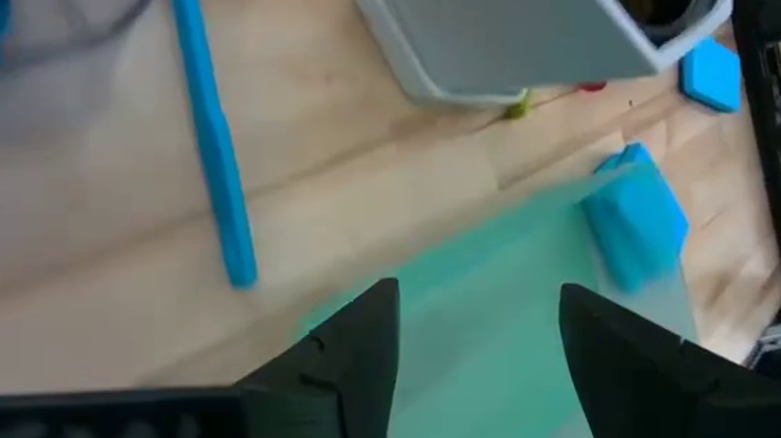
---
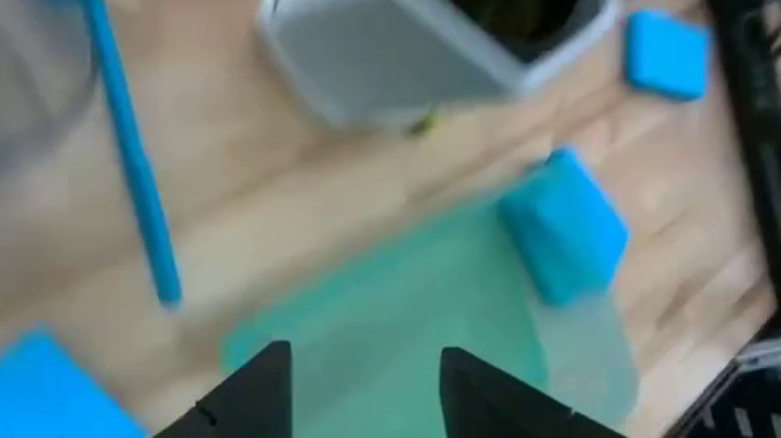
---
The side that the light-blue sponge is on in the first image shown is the right.
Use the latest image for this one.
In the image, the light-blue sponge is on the right.
